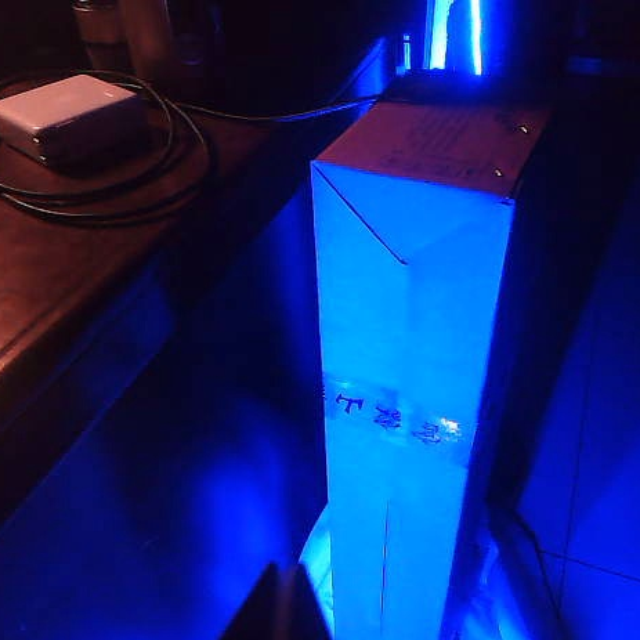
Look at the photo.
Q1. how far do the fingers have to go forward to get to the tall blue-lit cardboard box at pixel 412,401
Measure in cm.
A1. 27.6

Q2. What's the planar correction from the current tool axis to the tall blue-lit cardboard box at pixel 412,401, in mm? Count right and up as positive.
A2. [50, -182]

